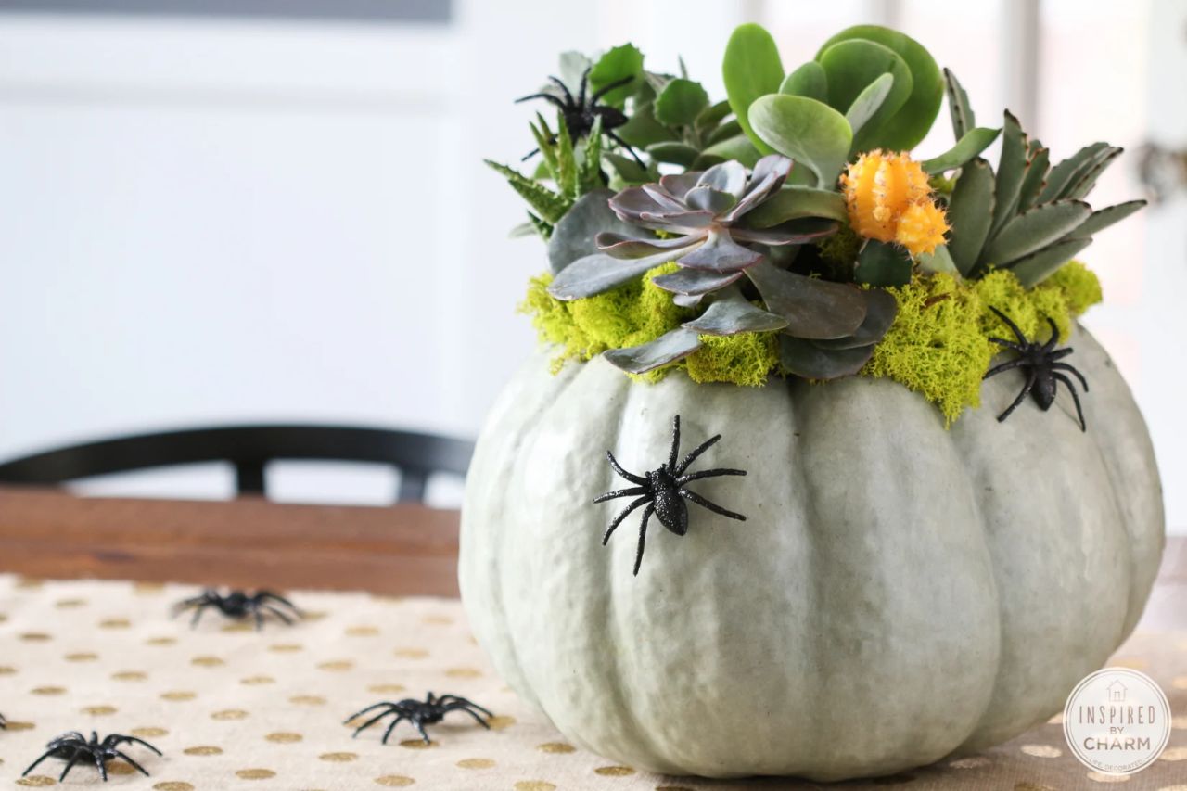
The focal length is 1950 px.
How far from the pumpkin planter seen at 822,478 is the black plastic spider seen at 666,491? A rough figure will do. Use a full sentence.

The 3D distance between the black plastic spider seen at 666,491 and the pumpkin planter seen at 822,478 comes to 6cm.

Say the depth of the pale green pumpkin seen at 817,567. A rough figure will do. Use a full sentence.

The pale green pumpkin seen at 817,567 sits 68cm from the camera.

Give the depth of the black plastic spider seen at 666,491 relative to the camera. A rough figure will do. Use a full sentence.

In camera coordinates, the black plastic spider seen at 666,491 has a depth of 67cm.

How distant is the pale green pumpkin seen at 817,567 from the succulent arrangement seen at 797,219? A rough figure will do. Use a full sentence.

A string stretched from the succulent arrangement seen at 797,219 to the pale green pumpkin seen at 817,567 would measure 12cm.

Please give distance of the surface at 887,369 from the surface at 991,386. A rough figure will do. Use a full sentence.

A straight line from the surface at 887,369 to the surface at 991,386 would be 5cm long.

What distance is the pumpkin planter seen at 822,478 from the camera at? A rough figure will do. Use a full sentence.

From where the picture was taken, the pumpkin planter seen at 822,478 is about 69cm away.

